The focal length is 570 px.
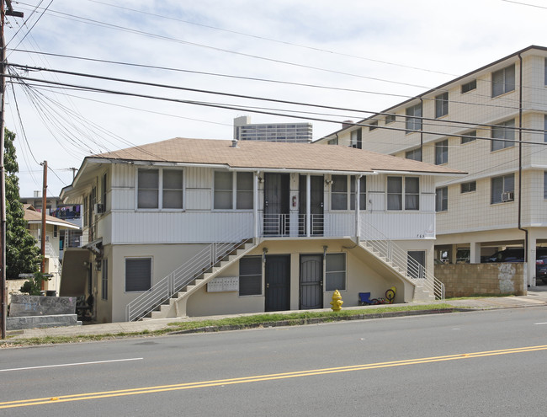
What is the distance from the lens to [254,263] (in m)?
21.8

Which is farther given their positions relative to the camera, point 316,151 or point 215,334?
point 316,151

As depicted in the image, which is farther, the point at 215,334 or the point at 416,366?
the point at 215,334

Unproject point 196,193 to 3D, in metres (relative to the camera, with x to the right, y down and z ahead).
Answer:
(-2.85, -0.56, 21.08)

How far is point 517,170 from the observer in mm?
29688

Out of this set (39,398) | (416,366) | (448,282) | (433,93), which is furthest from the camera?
(433,93)

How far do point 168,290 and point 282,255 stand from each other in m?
4.68

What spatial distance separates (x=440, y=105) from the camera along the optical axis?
3684 centimetres

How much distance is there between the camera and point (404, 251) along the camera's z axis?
23922mm

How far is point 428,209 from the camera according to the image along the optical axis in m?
24.5

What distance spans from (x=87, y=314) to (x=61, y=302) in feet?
22.3

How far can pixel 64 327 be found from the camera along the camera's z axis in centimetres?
1773

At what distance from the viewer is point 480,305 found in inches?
835

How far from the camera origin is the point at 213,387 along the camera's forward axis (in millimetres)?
8586

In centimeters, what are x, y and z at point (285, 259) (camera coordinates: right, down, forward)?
(48, 198, 2236)

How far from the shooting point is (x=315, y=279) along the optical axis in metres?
22.8

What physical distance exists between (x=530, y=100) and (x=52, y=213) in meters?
48.5

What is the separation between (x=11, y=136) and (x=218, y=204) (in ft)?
42.0

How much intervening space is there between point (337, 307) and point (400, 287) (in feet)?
15.3

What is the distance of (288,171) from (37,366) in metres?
12.4

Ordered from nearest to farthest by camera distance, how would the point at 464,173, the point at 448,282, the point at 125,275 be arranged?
the point at 125,275 < the point at 464,173 < the point at 448,282

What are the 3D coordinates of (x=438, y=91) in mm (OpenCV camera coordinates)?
(10557, -7506, 36562)

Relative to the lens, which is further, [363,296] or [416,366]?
[363,296]
